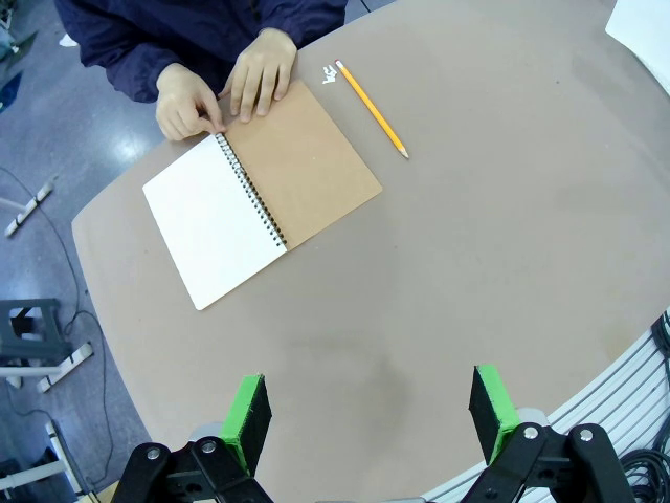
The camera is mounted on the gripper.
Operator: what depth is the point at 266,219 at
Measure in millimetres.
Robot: ~461 mm
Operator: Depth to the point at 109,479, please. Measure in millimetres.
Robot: ~1360 mm
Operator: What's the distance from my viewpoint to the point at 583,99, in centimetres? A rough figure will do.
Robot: ~42 cm
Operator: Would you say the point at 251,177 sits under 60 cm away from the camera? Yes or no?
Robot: yes
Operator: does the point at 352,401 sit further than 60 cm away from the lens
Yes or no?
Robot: no
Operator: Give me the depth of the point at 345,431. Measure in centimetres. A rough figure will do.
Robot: ~41 cm
